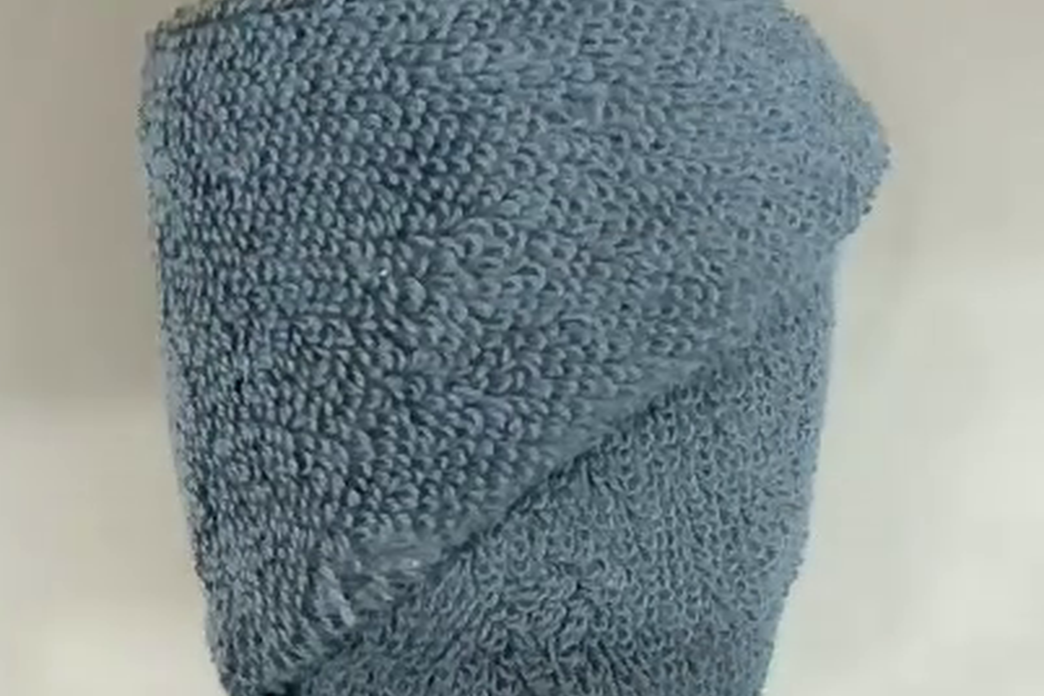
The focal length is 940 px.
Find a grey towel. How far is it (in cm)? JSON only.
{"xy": [512, 190], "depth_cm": 7.9}
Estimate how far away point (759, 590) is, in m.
0.09
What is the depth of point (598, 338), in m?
0.08
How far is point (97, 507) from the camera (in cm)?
17.9
